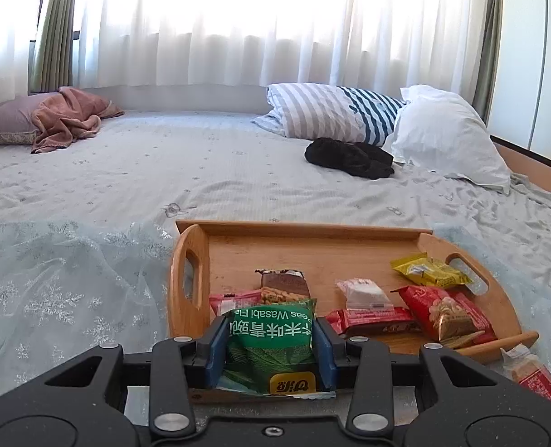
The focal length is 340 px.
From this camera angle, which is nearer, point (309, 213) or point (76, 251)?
point (76, 251)

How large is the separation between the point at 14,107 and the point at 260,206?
1.059 m

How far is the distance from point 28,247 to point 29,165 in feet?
1.632

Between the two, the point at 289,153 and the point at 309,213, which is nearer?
the point at 309,213

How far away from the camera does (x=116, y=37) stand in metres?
1.355

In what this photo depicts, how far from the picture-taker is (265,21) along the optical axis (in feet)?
4.735

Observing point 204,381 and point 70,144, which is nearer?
point 204,381

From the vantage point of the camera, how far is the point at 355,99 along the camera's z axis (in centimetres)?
134.4

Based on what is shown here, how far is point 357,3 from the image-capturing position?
1422 mm

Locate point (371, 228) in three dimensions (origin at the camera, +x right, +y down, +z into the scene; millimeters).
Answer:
(135, 7, 467)

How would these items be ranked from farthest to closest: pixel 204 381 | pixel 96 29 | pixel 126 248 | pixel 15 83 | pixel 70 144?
pixel 96 29 > pixel 15 83 > pixel 70 144 > pixel 126 248 > pixel 204 381

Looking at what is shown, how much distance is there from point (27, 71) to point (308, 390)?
5.526 feet

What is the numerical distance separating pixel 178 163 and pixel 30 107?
706 mm

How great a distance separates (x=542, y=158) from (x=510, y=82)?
0.473 meters

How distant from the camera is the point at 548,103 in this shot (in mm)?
1091

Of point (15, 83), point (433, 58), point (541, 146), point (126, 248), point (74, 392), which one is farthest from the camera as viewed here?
point (433, 58)

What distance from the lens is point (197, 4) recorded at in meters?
1.358

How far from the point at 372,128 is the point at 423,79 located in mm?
727

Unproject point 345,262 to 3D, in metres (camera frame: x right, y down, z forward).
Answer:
(0.085, 0.047, 0.404)

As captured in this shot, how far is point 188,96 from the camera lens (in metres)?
1.557

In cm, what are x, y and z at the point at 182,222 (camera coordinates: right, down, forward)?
(-11.6, -0.2, 41.4)

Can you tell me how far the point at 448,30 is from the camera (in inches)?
59.30

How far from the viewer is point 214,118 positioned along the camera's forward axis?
1403mm
